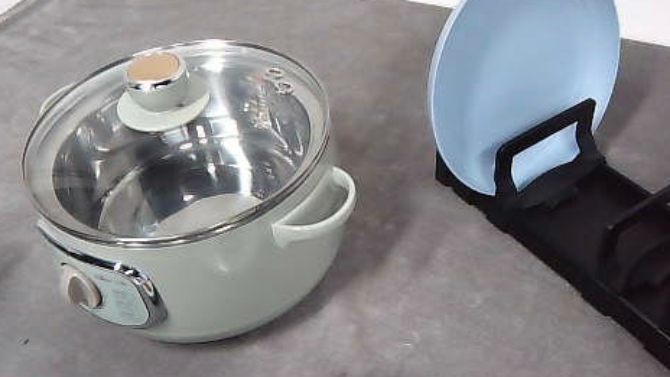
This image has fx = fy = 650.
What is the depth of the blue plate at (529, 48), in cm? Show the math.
Actual size ≈ 19.0 cm
Edges: (432, 121), (613, 4)
Size in pixels = √((613 - 432)² + (121 - 4)²) = 216 px
Depth = focal length · actual size / size in pixels = 650 · 19.0 / 216 = 57.2 cm
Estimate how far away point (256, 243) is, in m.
0.454
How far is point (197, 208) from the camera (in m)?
0.620
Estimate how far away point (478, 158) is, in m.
0.580
